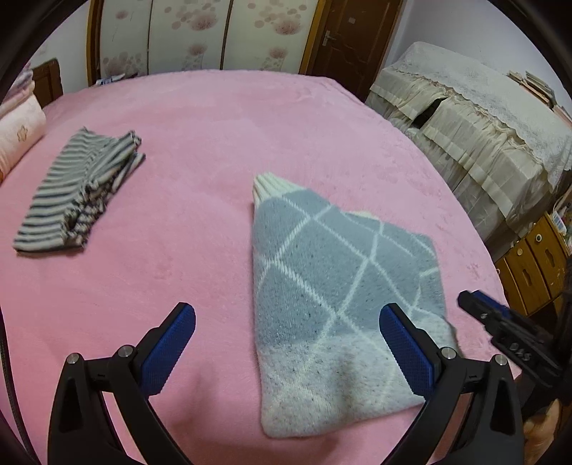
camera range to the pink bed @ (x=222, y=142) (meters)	0.42
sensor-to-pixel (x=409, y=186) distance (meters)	0.44
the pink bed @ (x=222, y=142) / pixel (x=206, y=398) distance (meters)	0.45
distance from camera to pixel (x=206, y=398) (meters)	0.16
